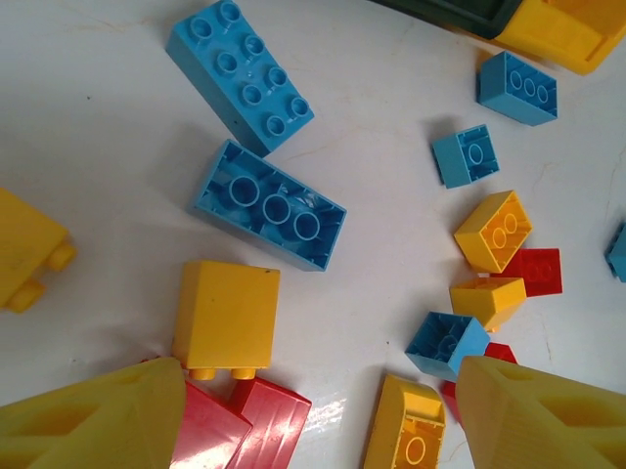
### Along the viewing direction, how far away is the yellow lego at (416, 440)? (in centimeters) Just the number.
19.4

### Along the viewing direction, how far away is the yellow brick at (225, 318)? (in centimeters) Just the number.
14.1

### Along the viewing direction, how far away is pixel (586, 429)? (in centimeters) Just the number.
6.0

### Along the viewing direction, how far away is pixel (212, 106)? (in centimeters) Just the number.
17.5

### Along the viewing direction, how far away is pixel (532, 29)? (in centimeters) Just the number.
25.7

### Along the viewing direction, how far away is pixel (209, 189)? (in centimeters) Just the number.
15.9

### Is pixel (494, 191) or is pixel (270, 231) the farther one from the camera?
pixel (494, 191)

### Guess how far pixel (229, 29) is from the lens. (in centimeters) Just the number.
16.4

